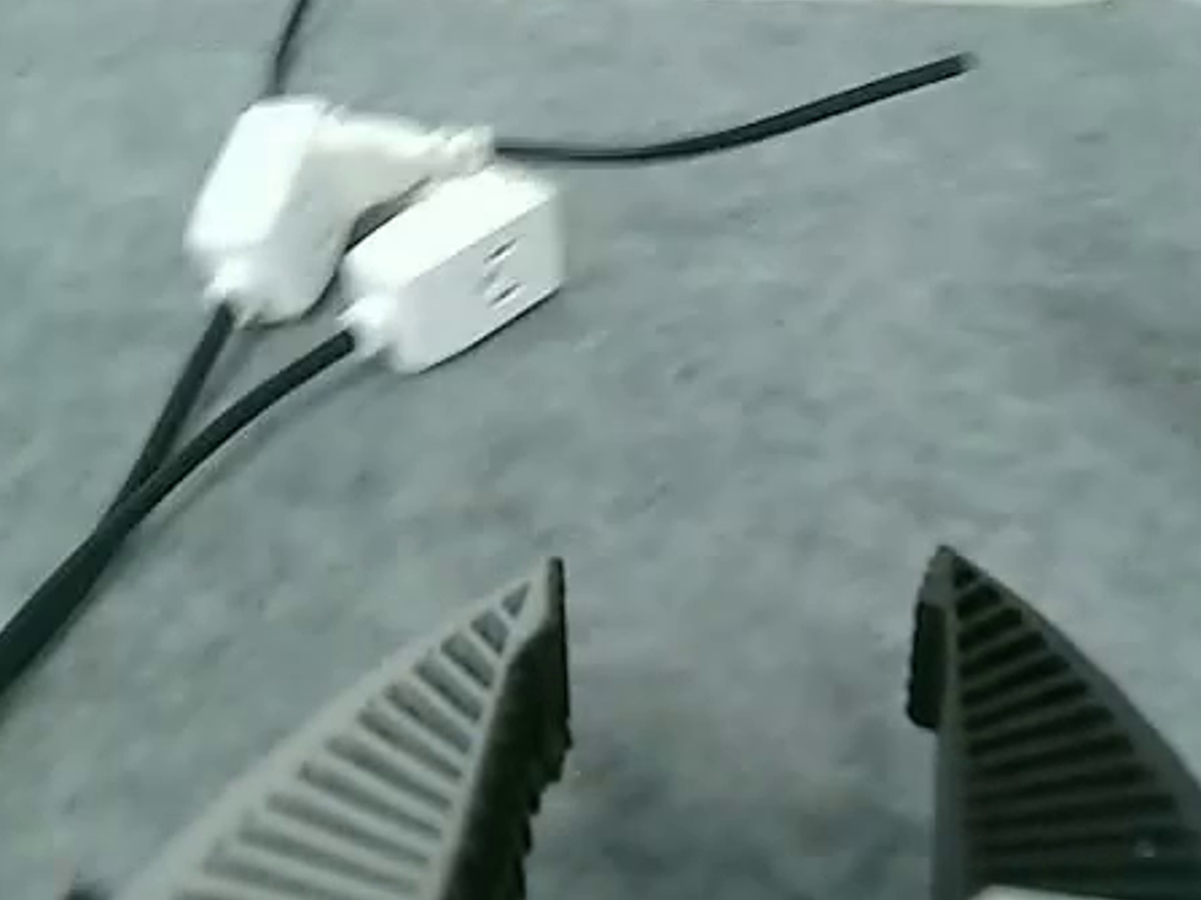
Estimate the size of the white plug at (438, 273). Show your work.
Real size ~ 5.6 cm
Edges: (354, 329), (554, 199)
Apparent size = sqrt((554 - 354)**2 + (329 - 199)**2) = 239 px
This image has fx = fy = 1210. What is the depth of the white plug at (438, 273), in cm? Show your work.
Depth = focal length * real size / apparent size = 1210 * 5.6 / 239 = 28.4 cm
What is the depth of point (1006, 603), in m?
0.115
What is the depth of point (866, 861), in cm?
20.1
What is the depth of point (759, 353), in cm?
29.2
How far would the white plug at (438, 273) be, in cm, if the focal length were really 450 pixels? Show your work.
Depth = focal length * real size / apparent size = 450 * 5.6 / 239 = 10.5 cm
